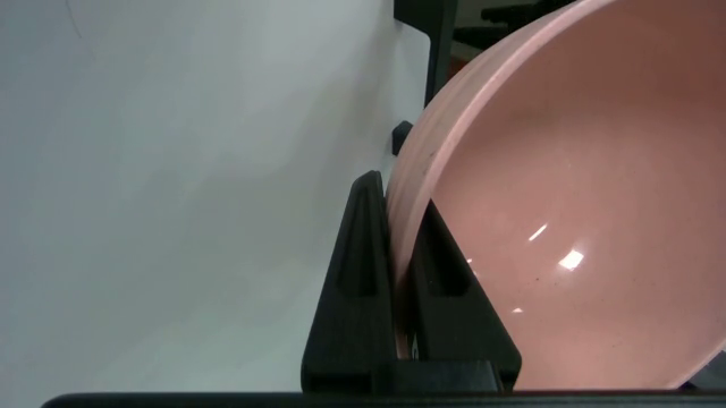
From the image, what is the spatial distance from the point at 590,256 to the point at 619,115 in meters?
0.064

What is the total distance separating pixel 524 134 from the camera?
15.2 centimetres

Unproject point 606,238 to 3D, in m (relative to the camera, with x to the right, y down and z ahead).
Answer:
(0.112, 0.012, 0.172)

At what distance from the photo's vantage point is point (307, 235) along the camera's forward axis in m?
0.173

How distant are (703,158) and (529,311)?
9.2cm

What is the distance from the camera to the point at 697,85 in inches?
5.22

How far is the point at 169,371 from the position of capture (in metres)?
0.150

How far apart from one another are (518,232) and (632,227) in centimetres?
5.0

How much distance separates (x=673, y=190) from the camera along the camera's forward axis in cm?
15.9

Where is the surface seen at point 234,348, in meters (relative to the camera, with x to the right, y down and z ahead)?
(-0.061, 0.065, 0.179)

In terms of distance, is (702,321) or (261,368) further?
(261,368)

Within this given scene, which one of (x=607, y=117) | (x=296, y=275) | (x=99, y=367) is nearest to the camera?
(x=99, y=367)

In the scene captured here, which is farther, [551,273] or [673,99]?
[551,273]

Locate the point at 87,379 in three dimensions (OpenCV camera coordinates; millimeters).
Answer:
(-87, 52, 119)

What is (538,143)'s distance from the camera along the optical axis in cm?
15.7

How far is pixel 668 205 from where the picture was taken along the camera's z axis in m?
0.161

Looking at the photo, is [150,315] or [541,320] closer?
[150,315]

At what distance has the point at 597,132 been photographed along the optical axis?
15.5cm

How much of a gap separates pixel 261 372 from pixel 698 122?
239 mm

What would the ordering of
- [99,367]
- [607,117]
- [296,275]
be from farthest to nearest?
[296,275] > [607,117] > [99,367]

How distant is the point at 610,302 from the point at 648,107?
0.085 meters

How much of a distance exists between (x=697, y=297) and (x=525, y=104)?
111 millimetres

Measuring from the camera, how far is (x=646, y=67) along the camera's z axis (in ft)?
0.425
